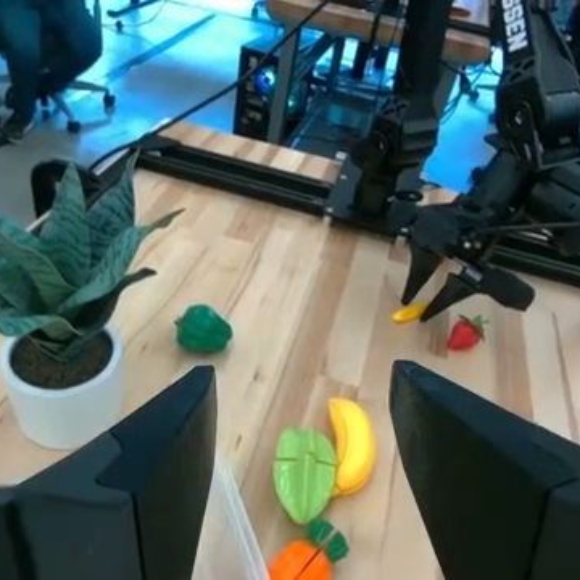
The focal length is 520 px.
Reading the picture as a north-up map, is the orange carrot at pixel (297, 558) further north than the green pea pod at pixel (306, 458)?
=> No
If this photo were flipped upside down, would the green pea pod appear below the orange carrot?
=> Yes
